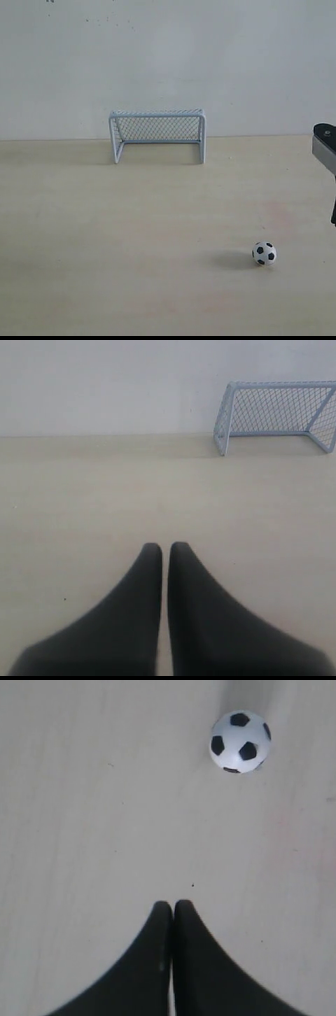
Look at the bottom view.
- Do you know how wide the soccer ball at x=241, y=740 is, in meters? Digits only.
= 0.034
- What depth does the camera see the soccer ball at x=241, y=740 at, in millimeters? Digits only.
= 184
